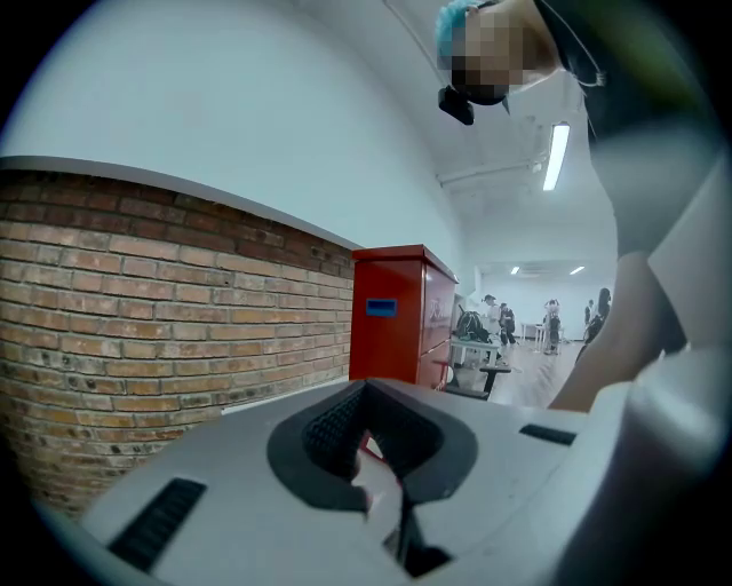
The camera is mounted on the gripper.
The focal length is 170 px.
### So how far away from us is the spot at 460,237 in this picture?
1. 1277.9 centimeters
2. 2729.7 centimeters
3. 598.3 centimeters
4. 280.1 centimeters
4

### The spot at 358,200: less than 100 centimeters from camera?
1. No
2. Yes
2

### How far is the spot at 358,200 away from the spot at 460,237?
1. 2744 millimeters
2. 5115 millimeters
1

